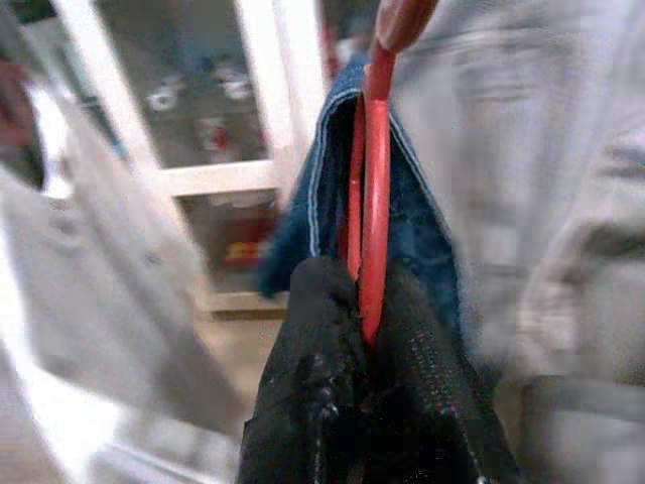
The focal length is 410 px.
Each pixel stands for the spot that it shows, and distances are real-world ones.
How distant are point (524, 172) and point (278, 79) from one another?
65.1 centimetres

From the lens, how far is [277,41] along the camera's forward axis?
721 mm

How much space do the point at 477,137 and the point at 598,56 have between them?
6.4 centimetres

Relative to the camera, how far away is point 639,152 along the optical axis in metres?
0.179

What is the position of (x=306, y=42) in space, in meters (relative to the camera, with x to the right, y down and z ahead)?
(-0.028, -0.337, 0.710)

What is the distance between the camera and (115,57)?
786mm

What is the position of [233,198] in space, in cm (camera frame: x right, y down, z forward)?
(-20.1, -8.5, 91.3)

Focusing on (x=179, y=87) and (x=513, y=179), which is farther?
(x=179, y=87)

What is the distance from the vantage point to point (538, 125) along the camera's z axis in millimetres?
181

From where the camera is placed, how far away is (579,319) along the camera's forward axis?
230 millimetres

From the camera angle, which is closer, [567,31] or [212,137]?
[567,31]

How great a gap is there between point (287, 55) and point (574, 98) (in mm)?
646

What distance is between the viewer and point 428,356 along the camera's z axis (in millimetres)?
62

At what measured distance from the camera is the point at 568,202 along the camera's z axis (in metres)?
0.192

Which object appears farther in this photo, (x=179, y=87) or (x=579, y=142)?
(x=179, y=87)

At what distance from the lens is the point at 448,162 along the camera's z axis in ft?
0.786

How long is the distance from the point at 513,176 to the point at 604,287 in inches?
3.41
